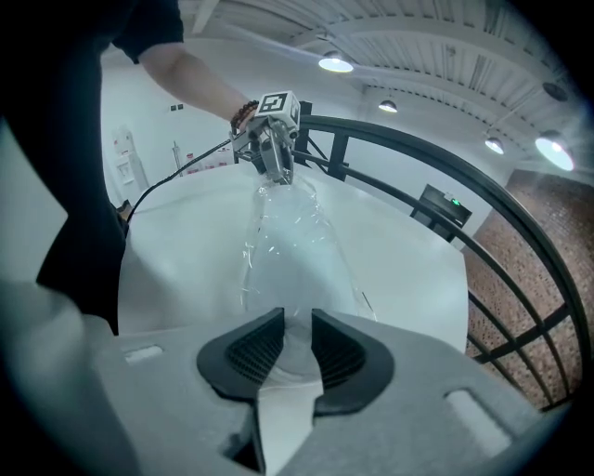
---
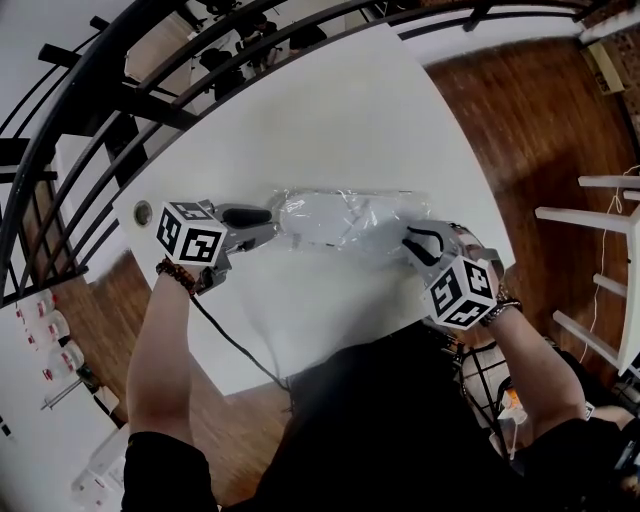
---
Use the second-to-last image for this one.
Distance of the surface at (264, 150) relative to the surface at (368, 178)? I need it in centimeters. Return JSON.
{"result_cm": 53.8}

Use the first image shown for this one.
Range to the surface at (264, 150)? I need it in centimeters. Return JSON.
{"result_cm": 23.1}

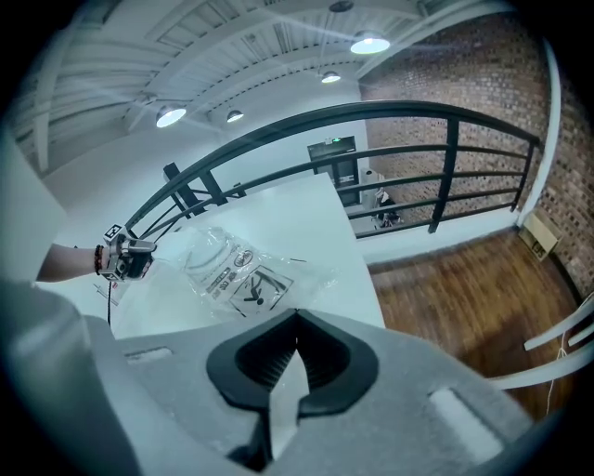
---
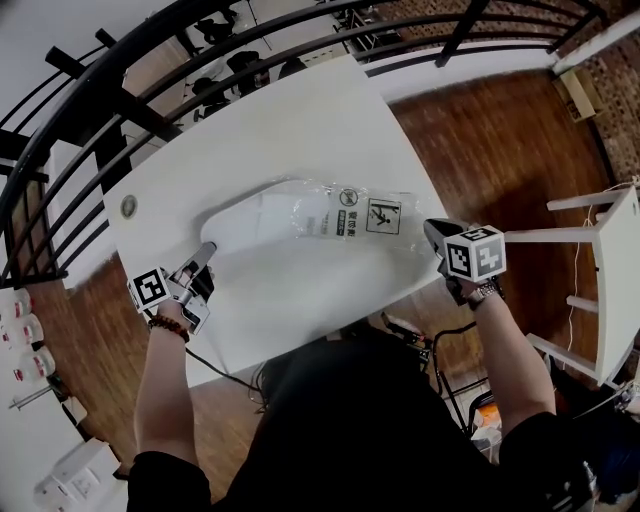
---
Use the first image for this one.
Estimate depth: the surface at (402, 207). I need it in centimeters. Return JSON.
{"result_cm": 479.3}

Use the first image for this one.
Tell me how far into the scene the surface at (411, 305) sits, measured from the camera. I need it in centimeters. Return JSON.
{"result_cm": 15.3}

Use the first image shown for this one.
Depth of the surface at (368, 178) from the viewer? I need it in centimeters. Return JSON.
{"result_cm": 58.3}

